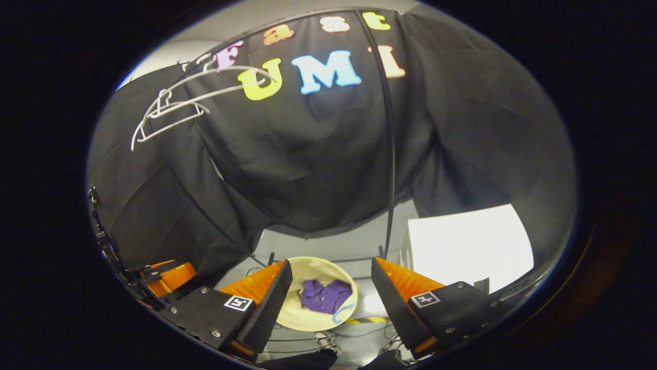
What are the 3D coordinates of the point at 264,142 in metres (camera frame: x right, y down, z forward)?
(-0.430, -0.345, 0.978)

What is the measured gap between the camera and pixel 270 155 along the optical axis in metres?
1.022

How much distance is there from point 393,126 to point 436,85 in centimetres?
69.5

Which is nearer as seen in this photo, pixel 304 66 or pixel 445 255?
pixel 445 255

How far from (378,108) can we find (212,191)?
130.2 cm

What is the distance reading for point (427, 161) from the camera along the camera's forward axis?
1000 millimetres

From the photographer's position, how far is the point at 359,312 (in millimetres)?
643

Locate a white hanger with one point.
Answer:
[169, 111]

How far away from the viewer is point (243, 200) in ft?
3.947

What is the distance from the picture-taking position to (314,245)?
45.27 inches

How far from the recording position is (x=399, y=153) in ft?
3.328

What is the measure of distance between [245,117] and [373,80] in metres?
0.839

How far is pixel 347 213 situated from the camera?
1214mm

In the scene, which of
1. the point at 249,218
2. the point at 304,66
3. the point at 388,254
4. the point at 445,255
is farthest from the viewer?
the point at 249,218

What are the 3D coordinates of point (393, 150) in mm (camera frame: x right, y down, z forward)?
(160, -107, 381)

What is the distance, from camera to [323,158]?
99.4 cm

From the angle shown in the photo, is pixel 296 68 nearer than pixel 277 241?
Yes

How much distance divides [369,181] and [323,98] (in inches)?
26.30
